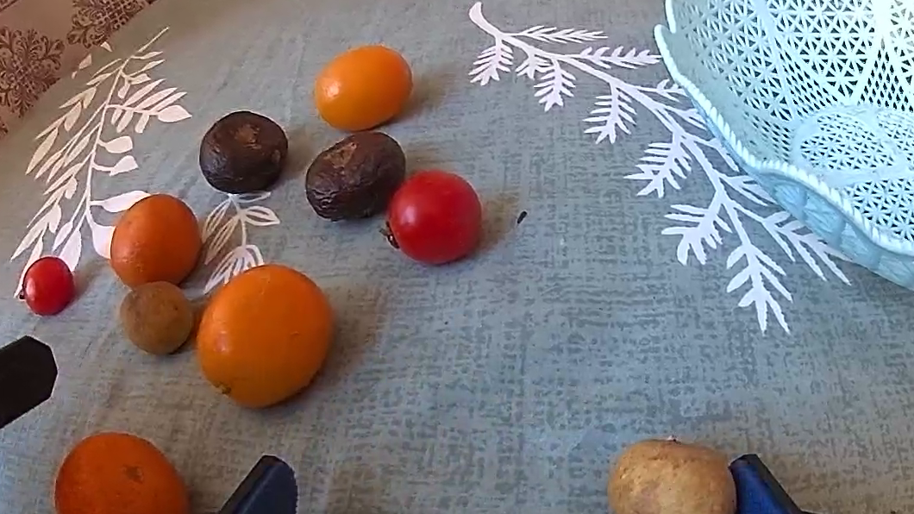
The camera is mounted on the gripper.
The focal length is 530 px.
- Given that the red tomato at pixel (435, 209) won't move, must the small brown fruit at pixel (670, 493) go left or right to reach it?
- Left.
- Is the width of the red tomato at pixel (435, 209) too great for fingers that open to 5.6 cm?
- No.
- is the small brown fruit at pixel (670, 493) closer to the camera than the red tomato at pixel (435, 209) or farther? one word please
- Closer.
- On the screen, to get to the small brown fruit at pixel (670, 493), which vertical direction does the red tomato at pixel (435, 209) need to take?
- Down.
